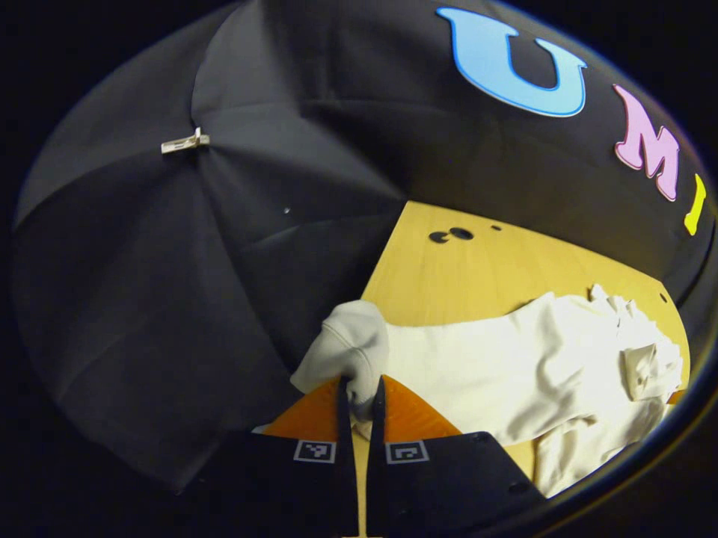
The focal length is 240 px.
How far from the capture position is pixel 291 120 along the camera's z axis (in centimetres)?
38.8

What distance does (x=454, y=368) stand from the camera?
0.189m

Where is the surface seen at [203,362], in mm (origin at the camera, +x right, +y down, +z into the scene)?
(-348, 233, 413)

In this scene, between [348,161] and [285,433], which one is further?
[348,161]

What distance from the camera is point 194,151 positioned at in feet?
0.990

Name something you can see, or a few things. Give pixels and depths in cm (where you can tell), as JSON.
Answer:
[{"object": "garment", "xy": [559, 359]}, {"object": "cuff", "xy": [350, 347], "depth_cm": 13.7}]

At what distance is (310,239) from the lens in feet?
1.829

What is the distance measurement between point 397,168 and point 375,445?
57.3 centimetres

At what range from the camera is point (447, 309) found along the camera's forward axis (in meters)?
0.307

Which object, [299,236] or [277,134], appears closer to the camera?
[277,134]

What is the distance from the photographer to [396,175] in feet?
1.760

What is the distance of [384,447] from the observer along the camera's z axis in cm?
6.1

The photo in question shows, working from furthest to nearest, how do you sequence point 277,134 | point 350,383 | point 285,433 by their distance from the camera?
point 277,134, point 350,383, point 285,433

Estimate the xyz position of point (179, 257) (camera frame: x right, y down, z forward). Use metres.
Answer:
(-0.329, -0.027, 0.350)

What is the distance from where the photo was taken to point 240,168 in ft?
1.271

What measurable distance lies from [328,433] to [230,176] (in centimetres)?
47.9

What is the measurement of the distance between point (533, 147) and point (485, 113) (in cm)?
13.0

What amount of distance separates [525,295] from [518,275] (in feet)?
0.210
